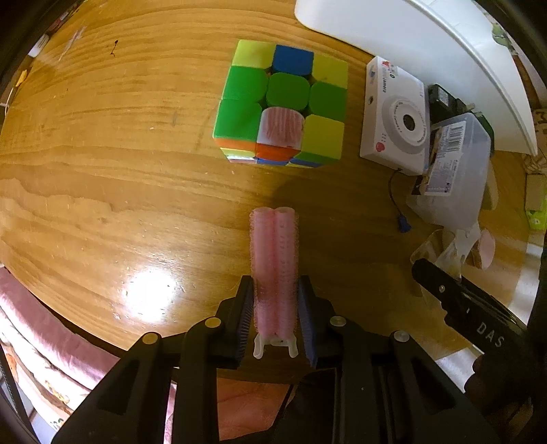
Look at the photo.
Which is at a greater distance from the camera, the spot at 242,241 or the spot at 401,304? The spot at 401,304, by depth.
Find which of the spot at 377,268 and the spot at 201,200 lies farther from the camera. That would be the spot at 377,268.
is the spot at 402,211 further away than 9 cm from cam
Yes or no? yes
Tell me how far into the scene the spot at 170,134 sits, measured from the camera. The spot at 170,134 sits about 14.4 cm away.
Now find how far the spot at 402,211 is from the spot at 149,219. That's roughly 22.7 cm.
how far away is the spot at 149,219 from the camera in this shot The depth is 15.0 cm.
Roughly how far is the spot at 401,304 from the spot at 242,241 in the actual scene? Straight line: 18.1 cm.
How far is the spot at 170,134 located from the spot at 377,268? Close to 21.8 cm.
